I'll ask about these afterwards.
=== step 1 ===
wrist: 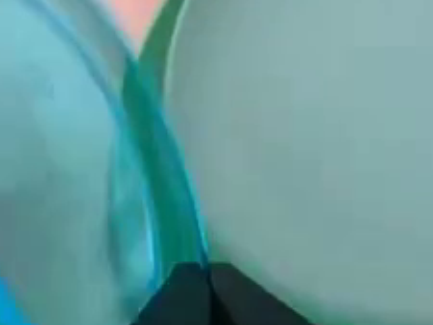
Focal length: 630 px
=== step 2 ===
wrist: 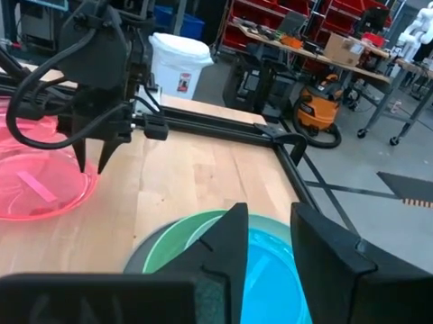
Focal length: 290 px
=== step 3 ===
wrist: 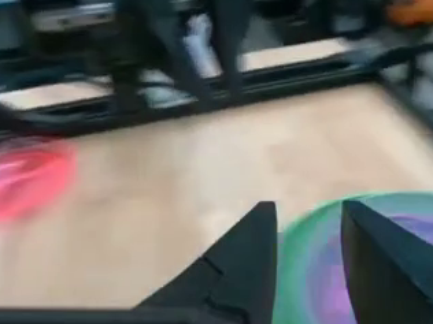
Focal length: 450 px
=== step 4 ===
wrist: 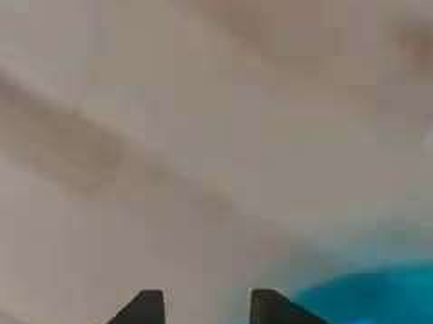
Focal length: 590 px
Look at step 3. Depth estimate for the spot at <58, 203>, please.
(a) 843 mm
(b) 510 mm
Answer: b
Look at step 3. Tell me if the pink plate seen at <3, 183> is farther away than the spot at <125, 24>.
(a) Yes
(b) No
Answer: a
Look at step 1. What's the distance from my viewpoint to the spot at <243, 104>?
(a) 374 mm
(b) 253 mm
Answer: b
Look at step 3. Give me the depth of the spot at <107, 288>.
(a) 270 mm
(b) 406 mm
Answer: b
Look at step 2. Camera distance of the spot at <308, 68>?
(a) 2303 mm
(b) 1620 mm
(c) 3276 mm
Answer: c
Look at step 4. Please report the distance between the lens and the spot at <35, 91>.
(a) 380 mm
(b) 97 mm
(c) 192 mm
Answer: c
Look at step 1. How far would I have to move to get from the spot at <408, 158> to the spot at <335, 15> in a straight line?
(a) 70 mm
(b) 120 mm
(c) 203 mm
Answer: a
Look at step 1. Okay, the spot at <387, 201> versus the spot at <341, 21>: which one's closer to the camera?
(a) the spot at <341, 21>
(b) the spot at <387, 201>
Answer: b
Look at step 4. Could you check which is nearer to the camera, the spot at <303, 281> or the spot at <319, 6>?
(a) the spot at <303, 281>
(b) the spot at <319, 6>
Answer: b
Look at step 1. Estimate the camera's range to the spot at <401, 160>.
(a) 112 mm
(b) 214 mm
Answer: b
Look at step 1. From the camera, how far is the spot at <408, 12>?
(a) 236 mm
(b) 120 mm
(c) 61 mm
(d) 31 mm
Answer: a
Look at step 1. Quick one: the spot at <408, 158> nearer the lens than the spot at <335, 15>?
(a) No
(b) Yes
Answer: b
